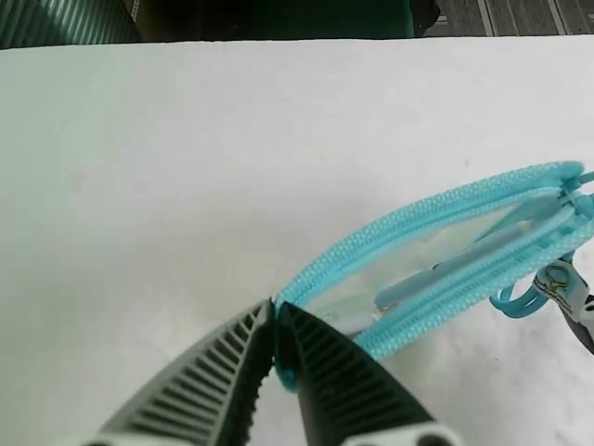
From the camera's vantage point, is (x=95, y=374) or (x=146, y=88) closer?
(x=95, y=374)

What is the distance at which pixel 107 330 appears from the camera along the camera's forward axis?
31.9 cm

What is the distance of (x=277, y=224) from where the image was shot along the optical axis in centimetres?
34.7

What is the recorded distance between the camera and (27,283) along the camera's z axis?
1.095ft

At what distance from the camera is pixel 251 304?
1.062ft

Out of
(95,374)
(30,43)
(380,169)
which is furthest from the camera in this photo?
(30,43)

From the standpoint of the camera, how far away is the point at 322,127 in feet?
1.243

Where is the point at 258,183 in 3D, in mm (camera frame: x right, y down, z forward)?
(-33, -36, 361)

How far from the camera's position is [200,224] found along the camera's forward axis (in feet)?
1.143

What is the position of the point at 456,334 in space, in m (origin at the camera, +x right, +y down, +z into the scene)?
(0.120, 0.082, 0.317)

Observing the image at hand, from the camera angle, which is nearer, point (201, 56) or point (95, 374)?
point (95, 374)

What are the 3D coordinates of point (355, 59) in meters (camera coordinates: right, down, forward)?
(0.056, -0.158, 0.404)

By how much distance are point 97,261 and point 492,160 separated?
1.120ft

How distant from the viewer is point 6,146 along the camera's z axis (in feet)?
1.246

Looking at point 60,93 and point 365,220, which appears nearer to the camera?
point 365,220

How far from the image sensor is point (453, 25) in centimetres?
127.4

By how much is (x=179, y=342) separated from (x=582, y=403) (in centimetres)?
29.5

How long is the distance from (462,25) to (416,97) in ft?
3.550

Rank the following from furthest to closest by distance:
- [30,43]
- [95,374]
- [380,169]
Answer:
[30,43]
[380,169]
[95,374]

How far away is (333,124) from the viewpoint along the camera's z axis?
0.380 metres

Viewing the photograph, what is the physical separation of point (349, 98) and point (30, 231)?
0.299m

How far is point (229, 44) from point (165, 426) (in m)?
0.400

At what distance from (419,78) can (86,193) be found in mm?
317
